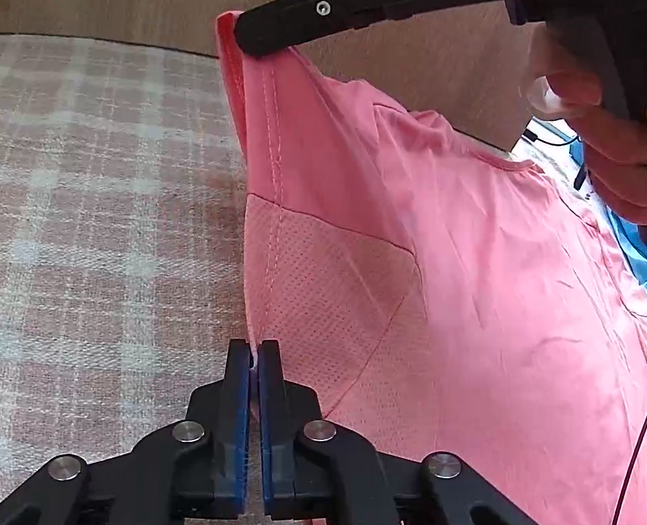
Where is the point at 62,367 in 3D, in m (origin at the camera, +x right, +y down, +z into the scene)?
(-0.084, 0.036, 0.108)

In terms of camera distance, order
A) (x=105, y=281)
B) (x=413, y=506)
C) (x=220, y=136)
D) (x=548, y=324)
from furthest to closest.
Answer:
(x=548, y=324), (x=220, y=136), (x=105, y=281), (x=413, y=506)

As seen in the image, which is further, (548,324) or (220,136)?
(548,324)

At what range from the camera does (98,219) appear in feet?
0.467

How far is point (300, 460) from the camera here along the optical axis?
0.243ft

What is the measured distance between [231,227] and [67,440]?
11.0cm

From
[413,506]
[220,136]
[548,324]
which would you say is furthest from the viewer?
[548,324]

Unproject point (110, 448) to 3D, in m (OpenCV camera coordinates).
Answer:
(-0.064, 0.060, 0.103)

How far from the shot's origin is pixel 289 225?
0.497ft

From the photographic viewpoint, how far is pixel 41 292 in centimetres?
11.7

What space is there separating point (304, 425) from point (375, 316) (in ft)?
0.297

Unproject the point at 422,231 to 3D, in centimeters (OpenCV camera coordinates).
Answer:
(5.9, -1.8, 23.1)

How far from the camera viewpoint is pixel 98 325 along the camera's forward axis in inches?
4.78

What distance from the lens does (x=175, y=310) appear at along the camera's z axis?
0.456 feet

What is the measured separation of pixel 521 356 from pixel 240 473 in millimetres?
200

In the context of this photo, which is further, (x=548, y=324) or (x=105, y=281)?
(x=548, y=324)

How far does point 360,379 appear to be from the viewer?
155 mm

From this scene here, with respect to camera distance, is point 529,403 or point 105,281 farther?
point 529,403

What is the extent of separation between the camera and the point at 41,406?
0.321ft

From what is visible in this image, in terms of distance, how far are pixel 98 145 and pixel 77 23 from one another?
109mm

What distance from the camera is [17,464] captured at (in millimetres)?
84

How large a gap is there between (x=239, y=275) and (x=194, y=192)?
0.046m

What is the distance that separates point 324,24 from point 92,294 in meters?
0.121
